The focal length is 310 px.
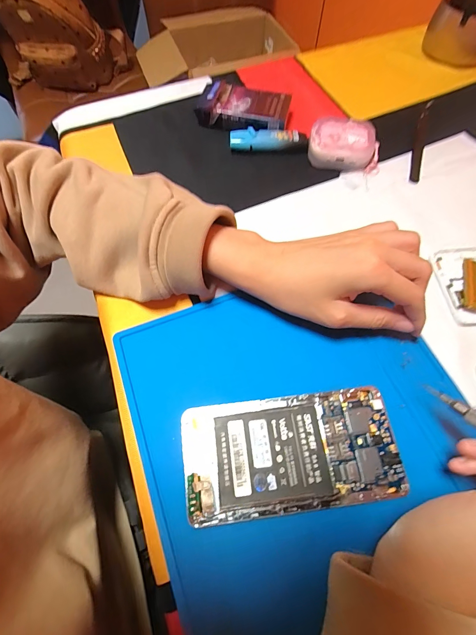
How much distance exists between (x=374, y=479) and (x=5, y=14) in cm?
118.1

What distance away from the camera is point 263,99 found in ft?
1.173

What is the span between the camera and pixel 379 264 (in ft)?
0.639

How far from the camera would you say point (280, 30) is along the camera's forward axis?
2.965 ft

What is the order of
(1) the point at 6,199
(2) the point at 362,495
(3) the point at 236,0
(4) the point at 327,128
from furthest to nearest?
(3) the point at 236,0 → (4) the point at 327,128 → (1) the point at 6,199 → (2) the point at 362,495

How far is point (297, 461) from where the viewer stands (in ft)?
0.682

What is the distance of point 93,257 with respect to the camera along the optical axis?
24.5 centimetres

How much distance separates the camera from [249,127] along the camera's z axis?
0.336 metres

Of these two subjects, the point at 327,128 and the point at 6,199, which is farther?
the point at 327,128

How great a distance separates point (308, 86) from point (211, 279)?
0.303 m

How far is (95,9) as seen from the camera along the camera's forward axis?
3.189ft

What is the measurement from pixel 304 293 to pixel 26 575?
314 millimetres

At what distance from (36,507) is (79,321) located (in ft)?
0.835

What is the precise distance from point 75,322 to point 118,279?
0.841ft

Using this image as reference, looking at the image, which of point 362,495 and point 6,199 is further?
point 6,199

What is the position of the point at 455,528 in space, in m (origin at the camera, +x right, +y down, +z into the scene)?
(0.094, 0.091, 0.135)

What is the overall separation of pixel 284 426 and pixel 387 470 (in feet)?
0.230

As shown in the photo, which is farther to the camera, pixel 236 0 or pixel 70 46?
pixel 236 0

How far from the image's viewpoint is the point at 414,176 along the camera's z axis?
0.322 meters

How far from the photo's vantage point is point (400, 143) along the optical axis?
33.6 centimetres

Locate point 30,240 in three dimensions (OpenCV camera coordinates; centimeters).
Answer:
(-16.7, -6.2, 25.1)

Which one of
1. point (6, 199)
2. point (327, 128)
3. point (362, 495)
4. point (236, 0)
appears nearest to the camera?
point (362, 495)

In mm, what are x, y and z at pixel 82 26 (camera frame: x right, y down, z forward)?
(-399, -749, 802)
